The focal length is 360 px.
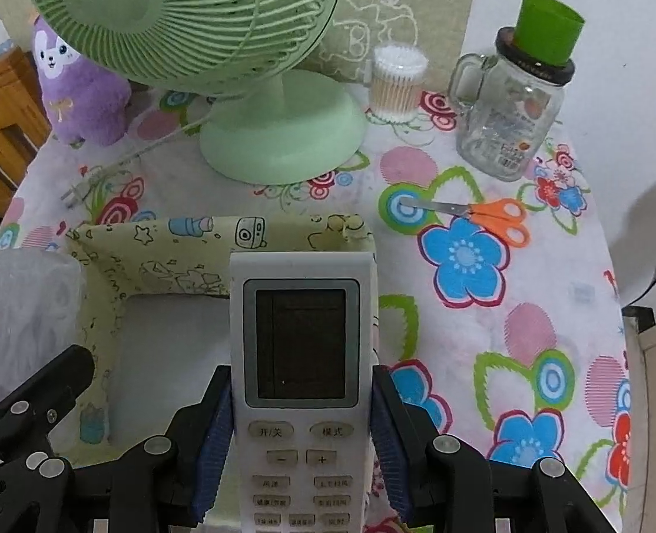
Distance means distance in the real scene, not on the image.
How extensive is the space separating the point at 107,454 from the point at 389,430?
0.22 meters

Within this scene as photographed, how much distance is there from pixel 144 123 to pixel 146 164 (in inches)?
3.03

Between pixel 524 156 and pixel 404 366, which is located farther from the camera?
pixel 524 156

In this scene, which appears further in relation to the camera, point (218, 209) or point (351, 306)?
point (218, 209)

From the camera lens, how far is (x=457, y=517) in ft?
0.16

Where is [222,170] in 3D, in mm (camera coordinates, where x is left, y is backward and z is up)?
(100, -330, 93)

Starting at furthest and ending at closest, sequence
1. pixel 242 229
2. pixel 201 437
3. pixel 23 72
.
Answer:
pixel 23 72, pixel 242 229, pixel 201 437

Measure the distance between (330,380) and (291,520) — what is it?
49mm

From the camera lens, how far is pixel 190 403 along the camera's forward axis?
229 millimetres

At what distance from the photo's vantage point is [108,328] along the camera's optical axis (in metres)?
0.22

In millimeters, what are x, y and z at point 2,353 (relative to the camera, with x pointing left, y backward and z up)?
(139, -105, -36)

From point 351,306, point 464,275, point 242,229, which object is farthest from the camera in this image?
point 464,275

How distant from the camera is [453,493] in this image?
0.185ft

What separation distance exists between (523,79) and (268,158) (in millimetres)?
235

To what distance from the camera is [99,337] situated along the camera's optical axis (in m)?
0.21

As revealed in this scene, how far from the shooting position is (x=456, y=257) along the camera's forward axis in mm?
290

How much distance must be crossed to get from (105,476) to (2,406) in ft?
0.18

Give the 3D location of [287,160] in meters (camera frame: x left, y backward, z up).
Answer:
(0.036, -0.322, 0.098)

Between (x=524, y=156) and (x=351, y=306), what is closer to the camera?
(x=351, y=306)

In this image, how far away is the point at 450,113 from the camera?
0.38 m

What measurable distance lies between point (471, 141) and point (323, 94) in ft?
0.52

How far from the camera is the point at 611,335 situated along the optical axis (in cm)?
25.6

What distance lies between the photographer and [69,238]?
18.9cm
